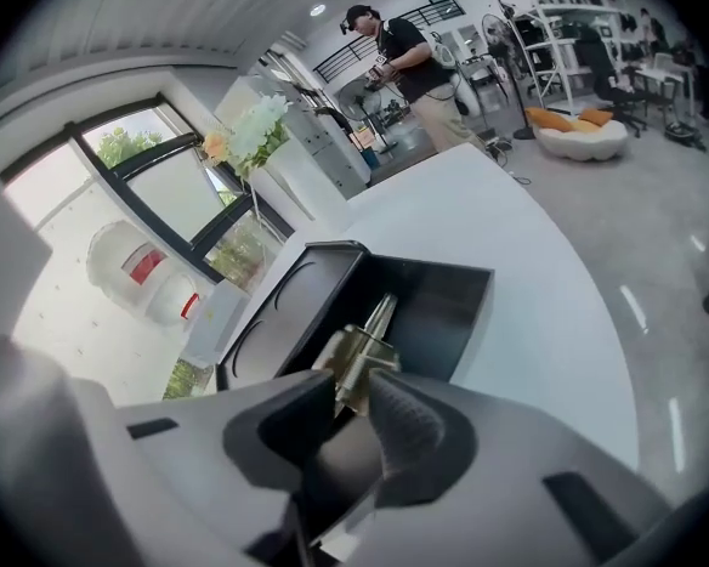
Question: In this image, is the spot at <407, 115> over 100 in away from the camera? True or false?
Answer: true

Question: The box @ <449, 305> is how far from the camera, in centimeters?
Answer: approx. 16.2 cm

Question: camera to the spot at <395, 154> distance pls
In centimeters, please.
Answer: approx. 266.4 cm

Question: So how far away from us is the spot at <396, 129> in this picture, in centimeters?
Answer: approx. 361.3 cm

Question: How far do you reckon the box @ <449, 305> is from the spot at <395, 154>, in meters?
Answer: approx. 3.376 m

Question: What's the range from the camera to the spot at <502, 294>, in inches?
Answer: approx. 5.7 in

